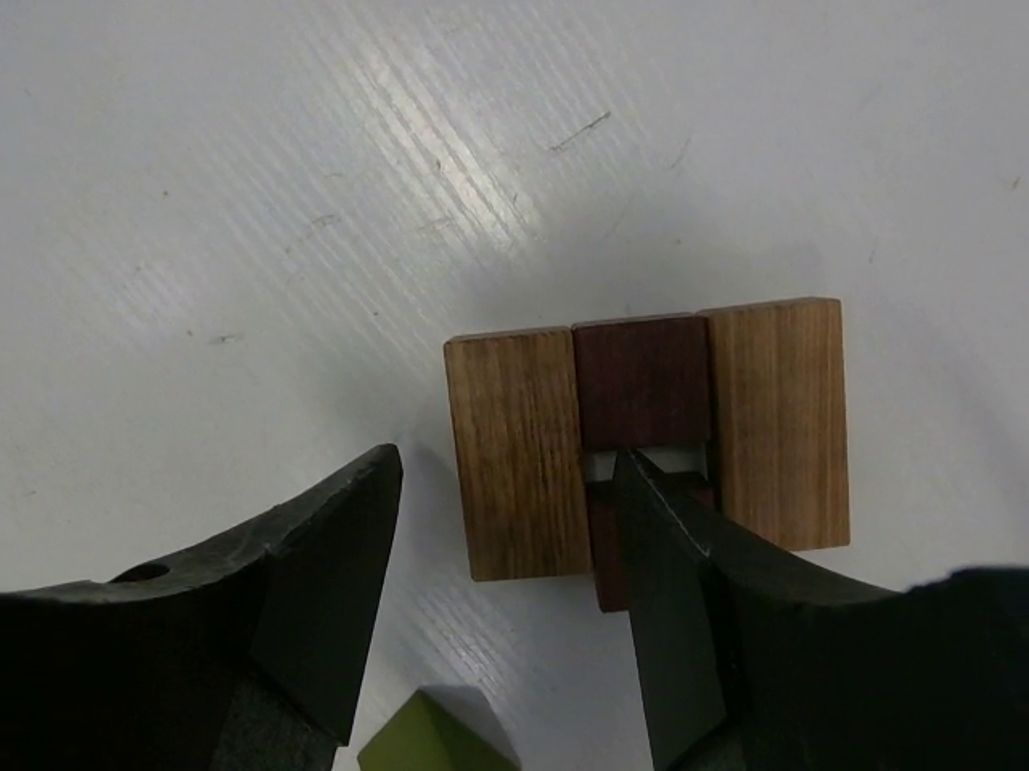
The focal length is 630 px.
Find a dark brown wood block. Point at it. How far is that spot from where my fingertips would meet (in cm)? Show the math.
Where the fingertips would meet: pixel (503, 462), depth: about 14.9 cm
Dark brown wood block: pixel (640, 368), depth: about 14.3 cm
Ahead = object depth - fingertip depth = 14.3 - 14.9 = -0.6 cm
Right of the fingertips: about 3.1 cm
Down from the fingertips: about -2.2 cm
Straight-line distance = sqrt(ahead^2 + right^2 + down^2) = sqrt((-0.6)^2 + 3.1^2 + (-2.2)^2) = 3.8 cm
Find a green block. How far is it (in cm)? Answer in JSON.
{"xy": [423, 738], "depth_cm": 16.8}
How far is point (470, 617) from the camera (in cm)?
16.9
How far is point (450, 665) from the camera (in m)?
0.17
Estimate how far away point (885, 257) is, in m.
0.15
